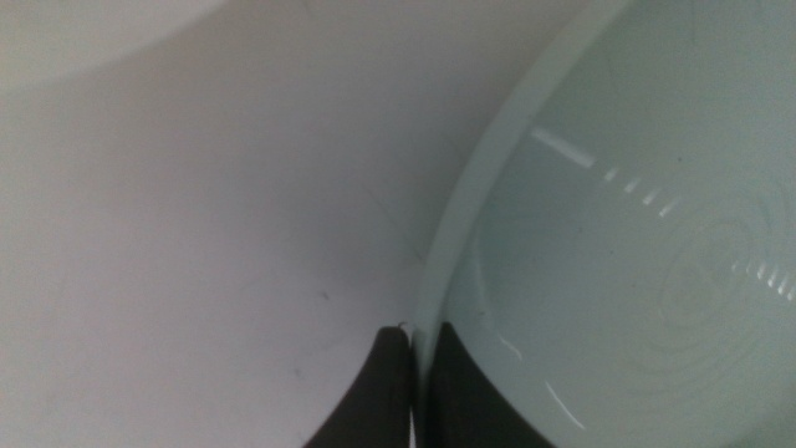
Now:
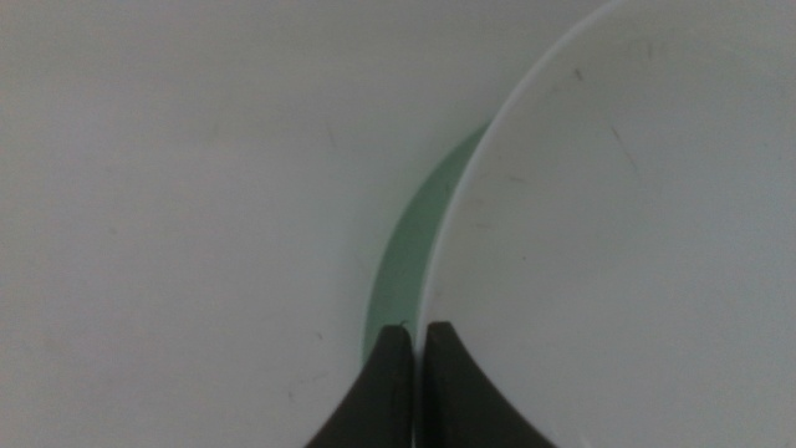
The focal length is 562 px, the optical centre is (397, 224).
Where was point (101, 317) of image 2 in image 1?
[28, 321]
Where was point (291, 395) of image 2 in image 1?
[317, 375]
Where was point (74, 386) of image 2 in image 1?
[17, 414]
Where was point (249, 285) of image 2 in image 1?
[236, 244]
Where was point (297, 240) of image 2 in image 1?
[297, 170]
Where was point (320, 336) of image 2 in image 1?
[346, 297]
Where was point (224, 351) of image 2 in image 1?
[217, 337]
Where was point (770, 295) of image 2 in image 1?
out of view
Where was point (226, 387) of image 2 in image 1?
[229, 380]
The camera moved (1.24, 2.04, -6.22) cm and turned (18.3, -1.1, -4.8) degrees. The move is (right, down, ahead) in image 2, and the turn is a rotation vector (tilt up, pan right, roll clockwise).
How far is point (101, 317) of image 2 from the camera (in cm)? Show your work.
Same point in image 1: (28, 321)
Lens distortion: small
Corrected for the turn = (28, 321) rotated by (-18.3, 1.1, 4.8) degrees = (-10, 485)
Disparity in y = 485 - 317 = 168 px
Pixels from centre = 485 - 224 = 261 px
Depth = (focal length * move down - pixels from centre * move ahead) / disparity = (562 * 2.04 - 261 * (-6.22)) / 168 = (1146.48 - (-1623.42)) / 168 = 2769.9 / 168 = 16.5 cm
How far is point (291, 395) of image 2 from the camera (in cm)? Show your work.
Same point in image 1: (317, 375)
Lens distortion: small
Corrected for the turn = (317, 375) rotated by (-18.3, 1.1, 4.8) degrees = (294, 584)
Disparity in y = 584 - 395 = 189 px
Pixels from centre = 584 - 224 = 360 px
Depth = (focal length * move down - pixels from centre * move ahead) / disparity = (562 * 2.04 - 360 * (-6.22)) / 189 = (1146.48 - (-2239.2)) / 189 = 3385.68 / 189 = 17.9 cm
